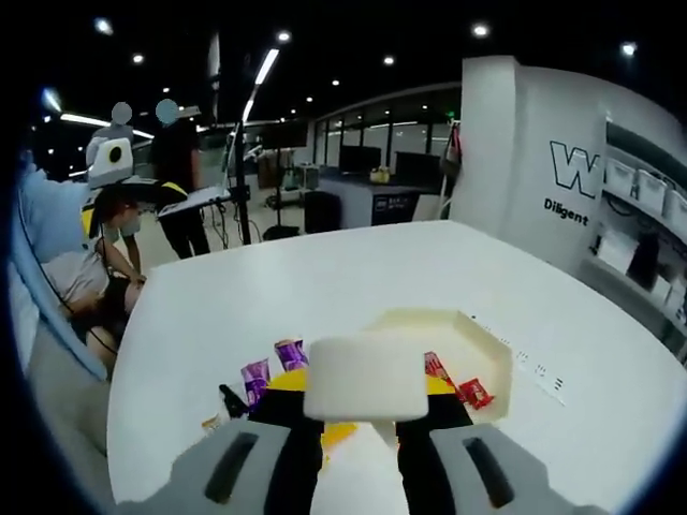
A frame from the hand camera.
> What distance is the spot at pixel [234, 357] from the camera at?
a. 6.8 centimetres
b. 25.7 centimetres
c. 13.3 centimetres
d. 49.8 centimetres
b. 25.7 centimetres
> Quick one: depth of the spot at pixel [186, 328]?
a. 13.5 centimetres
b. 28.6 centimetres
b. 28.6 centimetres
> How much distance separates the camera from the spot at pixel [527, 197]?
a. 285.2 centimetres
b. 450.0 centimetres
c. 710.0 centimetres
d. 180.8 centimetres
d. 180.8 centimetres
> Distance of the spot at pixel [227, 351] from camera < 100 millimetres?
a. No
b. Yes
a. No
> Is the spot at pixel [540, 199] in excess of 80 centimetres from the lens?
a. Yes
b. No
a. Yes
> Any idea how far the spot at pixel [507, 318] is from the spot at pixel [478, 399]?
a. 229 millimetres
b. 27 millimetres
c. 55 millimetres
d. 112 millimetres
a. 229 millimetres
